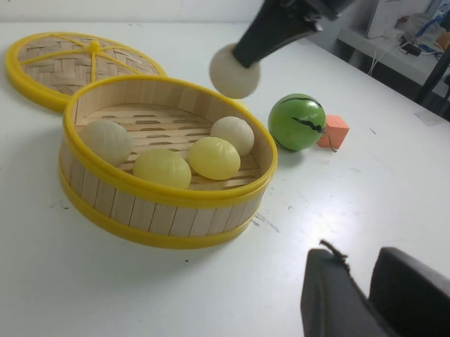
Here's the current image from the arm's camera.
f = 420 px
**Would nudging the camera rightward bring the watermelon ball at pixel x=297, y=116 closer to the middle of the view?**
Yes

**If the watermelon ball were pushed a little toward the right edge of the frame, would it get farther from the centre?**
Yes

